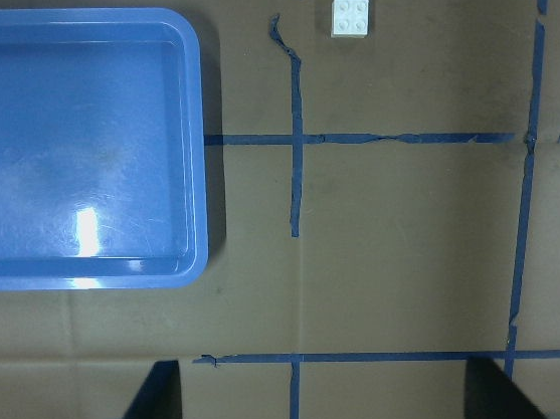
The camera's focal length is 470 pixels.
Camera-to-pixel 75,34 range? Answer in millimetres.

About 437 millimetres.

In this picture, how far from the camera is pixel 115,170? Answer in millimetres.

About 473 millimetres.

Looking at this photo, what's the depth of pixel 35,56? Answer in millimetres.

About 450 millimetres.

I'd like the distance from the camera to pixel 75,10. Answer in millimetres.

About 414 millimetres.

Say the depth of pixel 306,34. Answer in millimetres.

About 447 millimetres.

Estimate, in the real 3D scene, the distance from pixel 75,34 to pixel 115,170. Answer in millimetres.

About 132 millimetres.

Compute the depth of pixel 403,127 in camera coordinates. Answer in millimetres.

About 465 millimetres.

